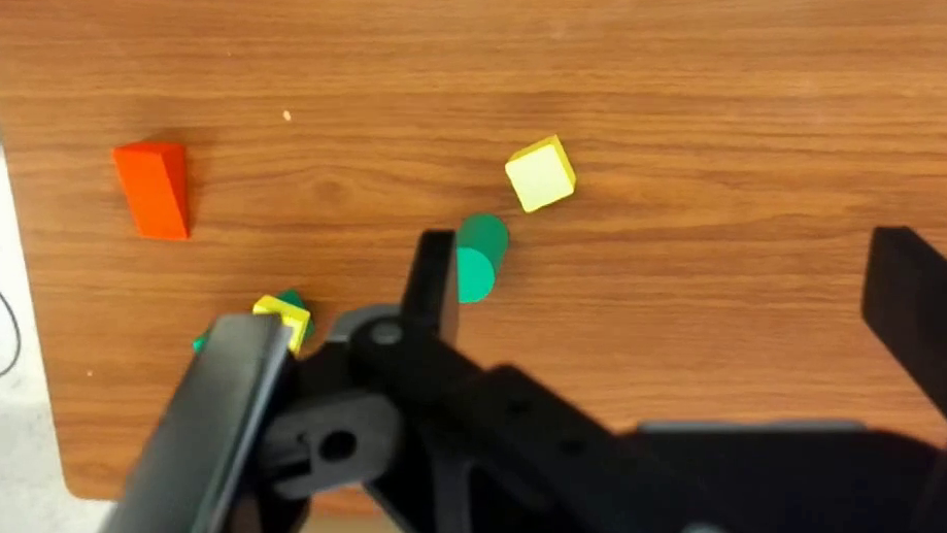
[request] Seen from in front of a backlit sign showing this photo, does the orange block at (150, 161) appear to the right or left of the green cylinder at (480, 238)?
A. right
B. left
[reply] B
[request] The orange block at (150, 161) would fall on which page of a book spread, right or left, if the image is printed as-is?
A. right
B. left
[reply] B
